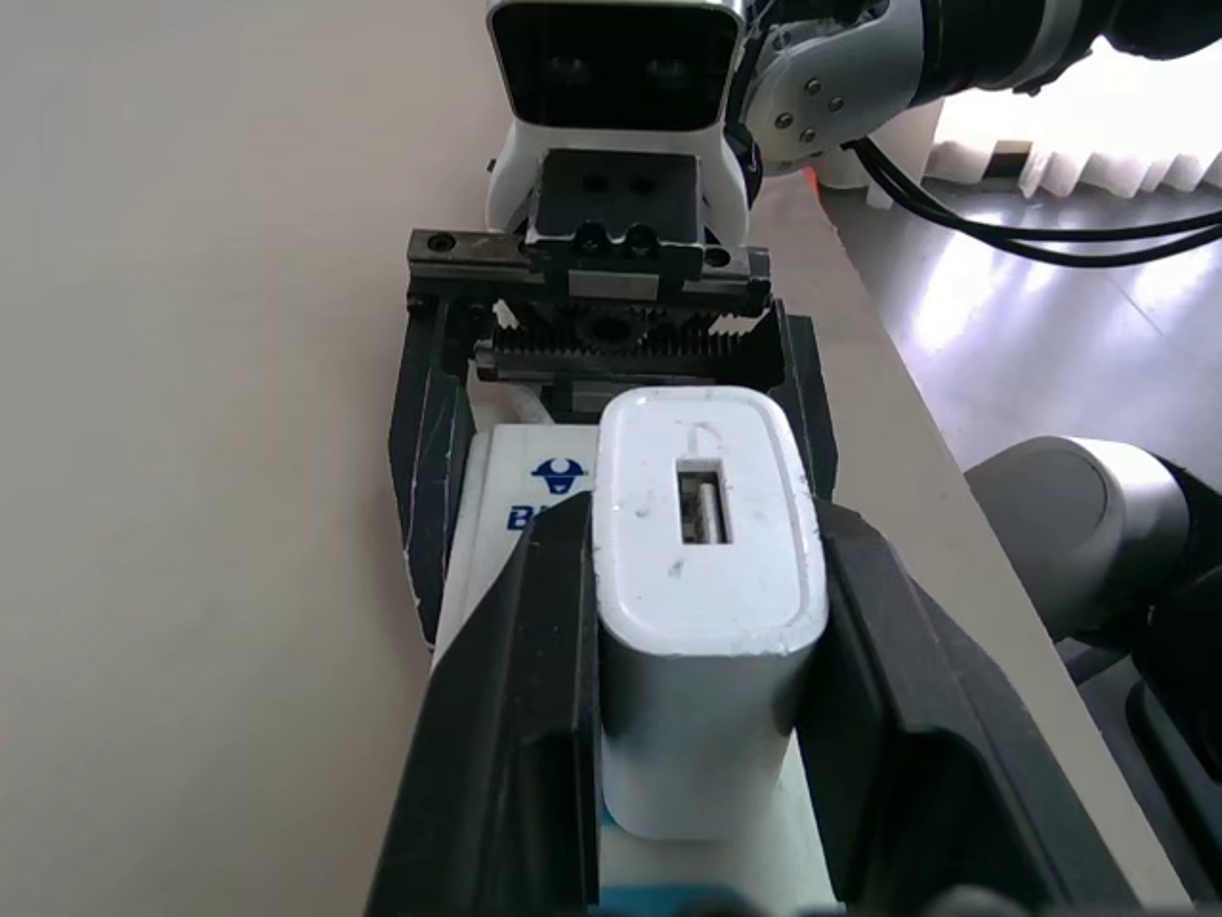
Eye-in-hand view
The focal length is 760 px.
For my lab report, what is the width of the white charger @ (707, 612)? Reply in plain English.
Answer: For the white charger @ (707, 612), the width is 0.022 m.
